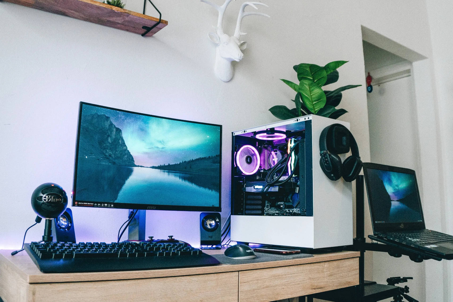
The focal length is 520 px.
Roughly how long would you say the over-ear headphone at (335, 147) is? About 0.21 m
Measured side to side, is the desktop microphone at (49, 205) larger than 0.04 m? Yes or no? Yes
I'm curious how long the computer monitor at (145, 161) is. About 0.48 m
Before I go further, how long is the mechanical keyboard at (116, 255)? About 0.47 m
